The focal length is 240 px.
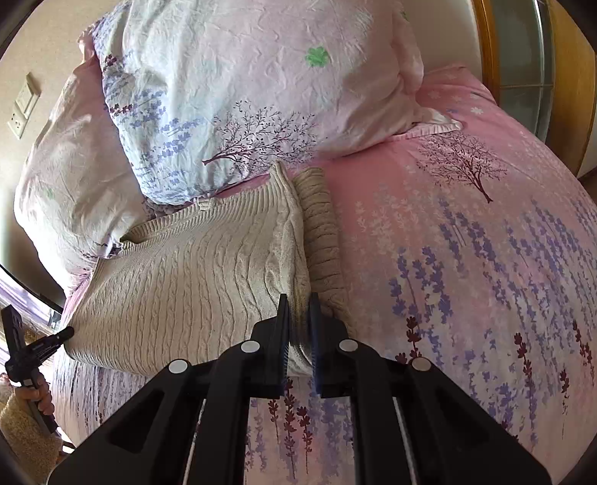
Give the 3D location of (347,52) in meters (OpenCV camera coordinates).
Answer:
(0.048, -0.186, 0.172)

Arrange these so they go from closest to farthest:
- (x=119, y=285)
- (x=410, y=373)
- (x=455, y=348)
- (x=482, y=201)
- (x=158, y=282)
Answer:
(x=410, y=373) → (x=455, y=348) → (x=482, y=201) → (x=158, y=282) → (x=119, y=285)

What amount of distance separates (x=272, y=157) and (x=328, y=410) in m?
0.250

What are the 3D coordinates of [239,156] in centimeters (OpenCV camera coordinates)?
(-6.9, -9.9, 25.4)

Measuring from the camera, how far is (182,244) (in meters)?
0.270

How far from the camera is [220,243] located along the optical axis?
235 millimetres

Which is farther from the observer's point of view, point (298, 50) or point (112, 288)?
point (112, 288)

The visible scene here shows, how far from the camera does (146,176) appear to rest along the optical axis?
27.2 cm

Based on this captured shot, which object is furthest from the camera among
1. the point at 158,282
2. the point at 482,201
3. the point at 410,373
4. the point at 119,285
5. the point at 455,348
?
the point at 119,285

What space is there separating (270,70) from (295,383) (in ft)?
0.893

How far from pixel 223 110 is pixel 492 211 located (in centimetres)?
28.3

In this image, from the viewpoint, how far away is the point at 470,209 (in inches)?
6.72

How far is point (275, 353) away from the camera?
0.259 feet

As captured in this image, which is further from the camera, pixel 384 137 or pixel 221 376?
pixel 384 137

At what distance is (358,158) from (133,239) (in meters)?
0.379

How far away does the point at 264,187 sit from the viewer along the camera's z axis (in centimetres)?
26.8

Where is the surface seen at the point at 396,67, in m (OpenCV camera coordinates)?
(0.118, -0.212, 0.207)

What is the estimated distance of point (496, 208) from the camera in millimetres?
158

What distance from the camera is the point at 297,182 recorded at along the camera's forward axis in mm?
225

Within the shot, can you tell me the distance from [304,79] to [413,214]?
0.164 m

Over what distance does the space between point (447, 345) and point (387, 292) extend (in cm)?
6.2

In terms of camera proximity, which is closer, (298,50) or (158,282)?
(298,50)

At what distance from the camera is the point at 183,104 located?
20.7 cm
